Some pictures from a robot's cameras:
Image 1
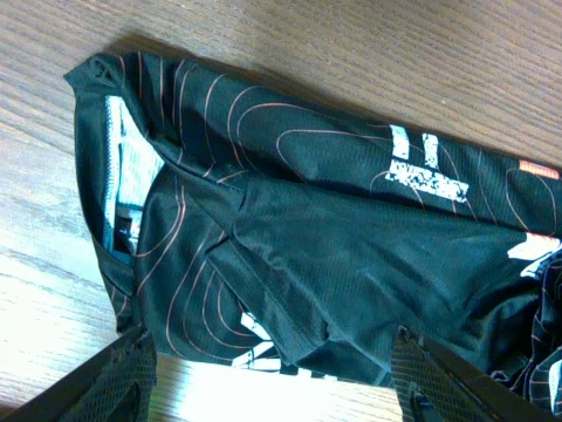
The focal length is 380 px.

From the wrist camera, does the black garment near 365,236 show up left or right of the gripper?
Right.
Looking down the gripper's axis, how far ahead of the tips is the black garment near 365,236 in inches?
Approx. 4.5 inches.
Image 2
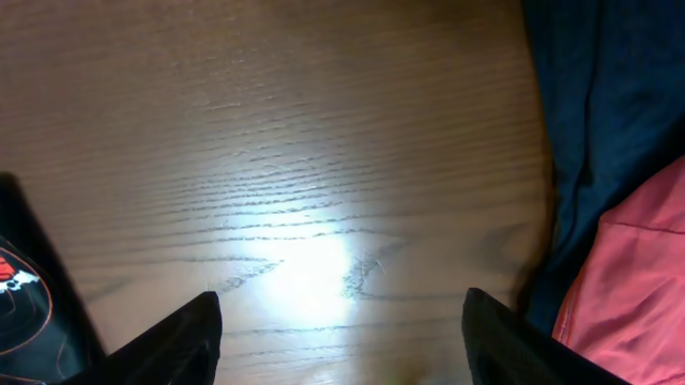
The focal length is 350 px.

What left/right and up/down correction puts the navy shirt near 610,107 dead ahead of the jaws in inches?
Right 5.5 inches / up 1.4 inches.
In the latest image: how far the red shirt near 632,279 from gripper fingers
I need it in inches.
Approx. 7.2 inches.
